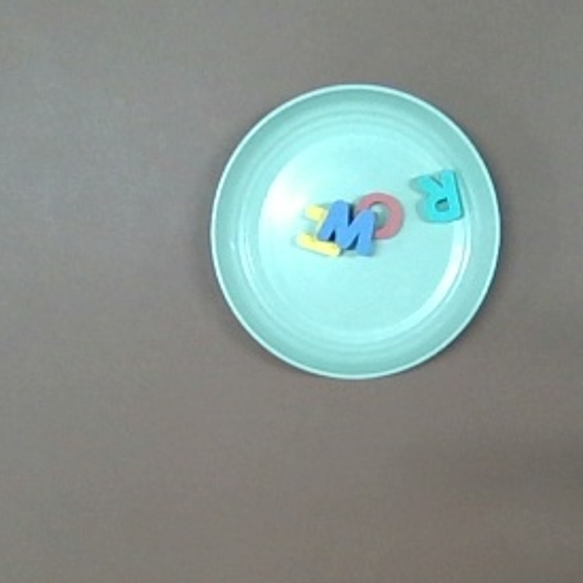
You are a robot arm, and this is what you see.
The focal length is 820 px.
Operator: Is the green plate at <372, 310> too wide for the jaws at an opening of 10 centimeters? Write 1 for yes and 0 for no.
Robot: 1
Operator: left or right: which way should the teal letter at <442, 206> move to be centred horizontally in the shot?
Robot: left
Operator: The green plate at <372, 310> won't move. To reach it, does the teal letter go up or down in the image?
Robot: down
